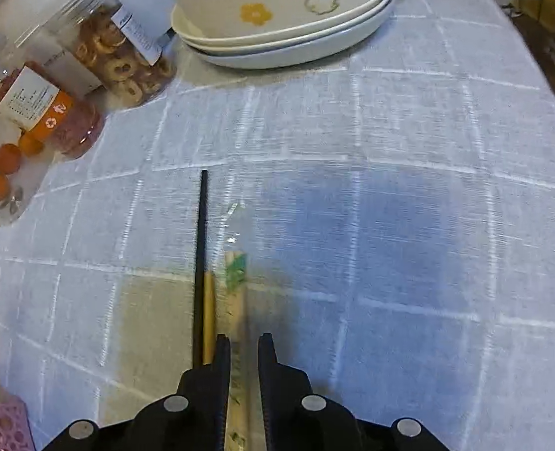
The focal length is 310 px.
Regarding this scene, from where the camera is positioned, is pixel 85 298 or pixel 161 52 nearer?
pixel 85 298

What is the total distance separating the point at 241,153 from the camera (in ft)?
0.58

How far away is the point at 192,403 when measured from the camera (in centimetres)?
7.2

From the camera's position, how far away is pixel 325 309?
5.25 inches

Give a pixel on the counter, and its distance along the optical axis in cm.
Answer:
(423, 264), 12.7 cm

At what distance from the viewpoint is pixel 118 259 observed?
17.9 centimetres

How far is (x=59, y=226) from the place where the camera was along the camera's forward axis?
0.21 m

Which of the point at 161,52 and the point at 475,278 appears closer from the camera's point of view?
the point at 475,278

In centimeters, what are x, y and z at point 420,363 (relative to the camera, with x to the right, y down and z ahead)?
(6.4, 5.6, 11.2)

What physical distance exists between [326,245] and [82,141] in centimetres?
23.3

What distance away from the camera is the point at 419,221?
13.5 centimetres

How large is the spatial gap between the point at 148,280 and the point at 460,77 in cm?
23.3

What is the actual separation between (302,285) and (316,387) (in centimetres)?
4.7

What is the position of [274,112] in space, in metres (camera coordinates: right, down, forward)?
(0.000, -0.070, 0.182)

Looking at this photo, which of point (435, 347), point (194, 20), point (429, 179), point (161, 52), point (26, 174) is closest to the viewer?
point (435, 347)

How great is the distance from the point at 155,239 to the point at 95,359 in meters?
0.09

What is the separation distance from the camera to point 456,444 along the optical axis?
0.303 feet

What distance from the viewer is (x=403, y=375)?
0.11 metres
